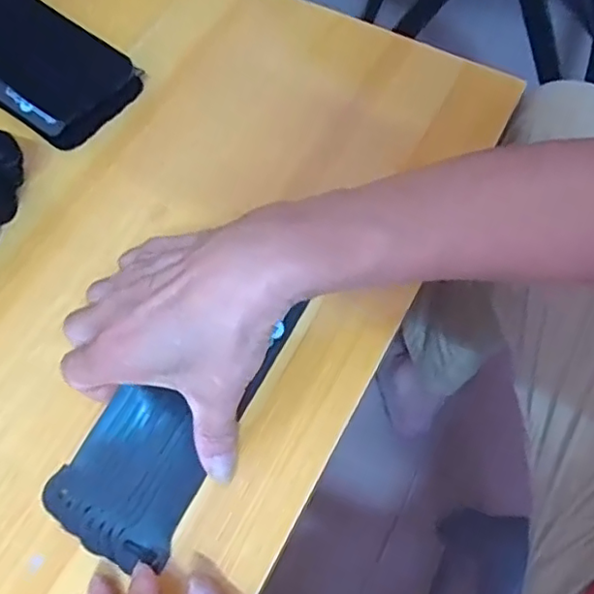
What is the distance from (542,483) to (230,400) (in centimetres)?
28.0

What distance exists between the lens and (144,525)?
33.2 centimetres

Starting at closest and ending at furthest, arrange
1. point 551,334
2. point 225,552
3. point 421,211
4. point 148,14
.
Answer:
1. point 421,211
2. point 225,552
3. point 551,334
4. point 148,14

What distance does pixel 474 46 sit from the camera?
1243 mm

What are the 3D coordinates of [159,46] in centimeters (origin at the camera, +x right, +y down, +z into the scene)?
(-10.9, -20.1, 49.9)

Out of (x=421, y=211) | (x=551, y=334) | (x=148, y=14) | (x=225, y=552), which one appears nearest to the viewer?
(x=421, y=211)

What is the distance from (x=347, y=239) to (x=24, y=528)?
0.24 metres

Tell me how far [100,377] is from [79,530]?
86 millimetres

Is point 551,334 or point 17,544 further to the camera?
point 551,334

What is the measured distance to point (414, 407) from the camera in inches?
30.43

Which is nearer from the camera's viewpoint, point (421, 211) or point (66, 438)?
point (421, 211)

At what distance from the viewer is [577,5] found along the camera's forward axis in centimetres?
126.1

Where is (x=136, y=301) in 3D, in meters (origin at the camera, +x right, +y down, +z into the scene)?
(-0.080, 0.003, 0.308)

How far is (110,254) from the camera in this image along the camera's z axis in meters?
0.42

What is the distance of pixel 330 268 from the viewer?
28.8cm

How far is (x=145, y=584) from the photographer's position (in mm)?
297

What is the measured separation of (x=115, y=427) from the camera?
0.36 meters

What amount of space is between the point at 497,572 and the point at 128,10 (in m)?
0.70

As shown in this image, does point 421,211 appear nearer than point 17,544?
Yes

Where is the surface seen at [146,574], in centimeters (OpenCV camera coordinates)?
(-7.6, 14.0, 30.4)

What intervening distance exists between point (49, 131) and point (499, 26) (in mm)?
1055

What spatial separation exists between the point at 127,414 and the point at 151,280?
3.77 inches

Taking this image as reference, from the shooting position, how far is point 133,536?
1.076ft
